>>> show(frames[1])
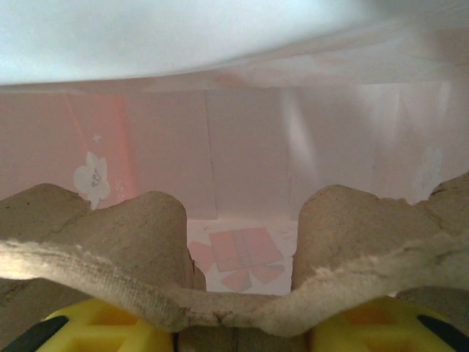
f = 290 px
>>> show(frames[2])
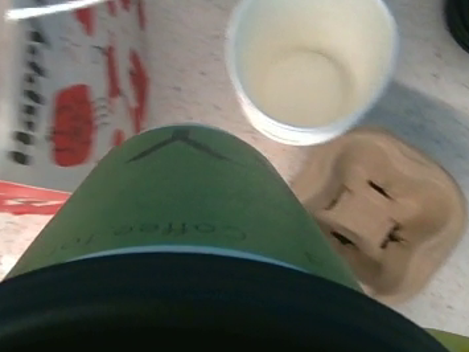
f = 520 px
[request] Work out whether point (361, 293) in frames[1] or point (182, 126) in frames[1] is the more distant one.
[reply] point (182, 126) in frames[1]
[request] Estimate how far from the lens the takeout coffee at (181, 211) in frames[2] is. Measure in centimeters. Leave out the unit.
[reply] 7.9
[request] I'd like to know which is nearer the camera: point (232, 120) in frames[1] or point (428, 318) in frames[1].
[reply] point (428, 318) in frames[1]
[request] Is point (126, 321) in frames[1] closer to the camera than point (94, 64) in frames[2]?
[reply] Yep
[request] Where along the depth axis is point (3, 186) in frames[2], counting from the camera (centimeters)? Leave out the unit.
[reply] 21.3
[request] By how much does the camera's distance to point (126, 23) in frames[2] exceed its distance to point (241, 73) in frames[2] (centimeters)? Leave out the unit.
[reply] 9.1
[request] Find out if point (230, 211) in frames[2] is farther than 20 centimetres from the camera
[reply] Nope
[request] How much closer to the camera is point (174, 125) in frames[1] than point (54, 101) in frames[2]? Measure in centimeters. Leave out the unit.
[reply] 7.0
